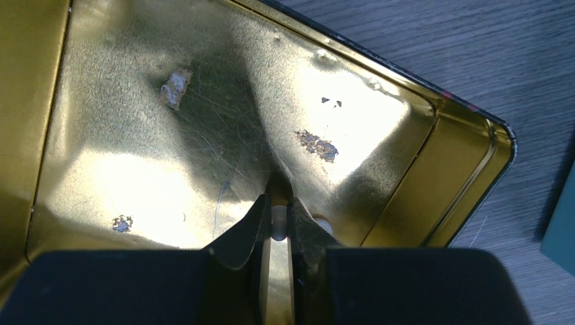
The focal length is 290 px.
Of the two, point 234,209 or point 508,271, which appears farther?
point 508,271

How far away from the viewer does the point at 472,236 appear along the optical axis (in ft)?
0.577

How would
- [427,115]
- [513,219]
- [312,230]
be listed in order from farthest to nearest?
[513,219]
[427,115]
[312,230]

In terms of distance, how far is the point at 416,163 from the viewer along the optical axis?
14.9 cm

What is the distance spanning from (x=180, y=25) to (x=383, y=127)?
103 mm

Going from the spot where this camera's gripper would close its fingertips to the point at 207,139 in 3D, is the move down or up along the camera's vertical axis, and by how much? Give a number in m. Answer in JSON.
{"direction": "up", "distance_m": 0.031}

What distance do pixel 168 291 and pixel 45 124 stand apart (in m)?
0.143

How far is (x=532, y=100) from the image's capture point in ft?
0.485

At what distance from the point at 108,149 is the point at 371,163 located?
0.130 m

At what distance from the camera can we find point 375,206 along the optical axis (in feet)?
0.523

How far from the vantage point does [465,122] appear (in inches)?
4.73

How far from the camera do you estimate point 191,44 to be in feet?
0.413

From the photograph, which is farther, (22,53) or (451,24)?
(451,24)

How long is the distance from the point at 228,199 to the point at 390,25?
114 mm

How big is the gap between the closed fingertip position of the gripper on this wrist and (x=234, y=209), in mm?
24

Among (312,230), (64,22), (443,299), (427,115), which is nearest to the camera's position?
(443,299)

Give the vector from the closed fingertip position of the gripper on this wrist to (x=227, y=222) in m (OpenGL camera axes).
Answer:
(-0.027, -0.012, -0.009)

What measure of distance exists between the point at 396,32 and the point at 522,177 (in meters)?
0.111

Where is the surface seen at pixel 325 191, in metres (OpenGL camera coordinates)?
(0.022, -0.013, -0.155)

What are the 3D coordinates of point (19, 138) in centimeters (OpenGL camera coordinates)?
(-10.9, 1.1, -11.9)

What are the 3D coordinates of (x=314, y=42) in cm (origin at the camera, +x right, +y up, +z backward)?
(1.4, 5.4, -12.9)

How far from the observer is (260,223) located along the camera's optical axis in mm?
102

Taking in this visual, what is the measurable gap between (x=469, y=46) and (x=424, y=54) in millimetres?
22

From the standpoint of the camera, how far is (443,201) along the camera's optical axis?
0.396 ft

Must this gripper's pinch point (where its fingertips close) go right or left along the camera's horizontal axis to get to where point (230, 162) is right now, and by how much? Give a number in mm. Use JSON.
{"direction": "left", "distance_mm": 23}

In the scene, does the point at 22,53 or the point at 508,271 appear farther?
the point at 508,271

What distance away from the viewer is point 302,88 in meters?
0.135
